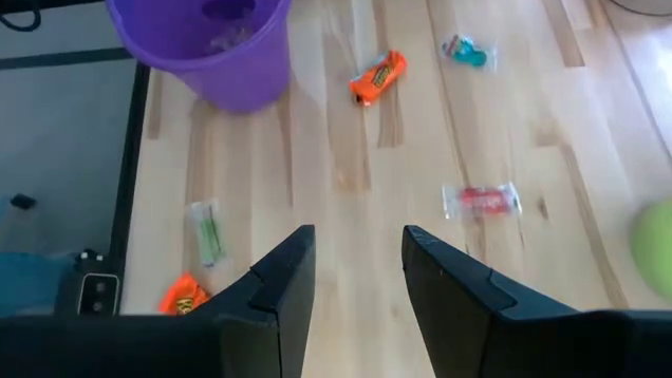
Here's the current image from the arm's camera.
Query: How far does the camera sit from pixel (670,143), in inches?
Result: 14.2
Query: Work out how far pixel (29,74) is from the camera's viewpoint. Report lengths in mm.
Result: 1580
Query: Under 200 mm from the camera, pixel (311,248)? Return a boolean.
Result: true
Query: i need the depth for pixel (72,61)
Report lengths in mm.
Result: 1589
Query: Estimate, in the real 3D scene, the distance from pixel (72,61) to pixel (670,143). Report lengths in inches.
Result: 81.9
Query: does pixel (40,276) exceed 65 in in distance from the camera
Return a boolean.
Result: false
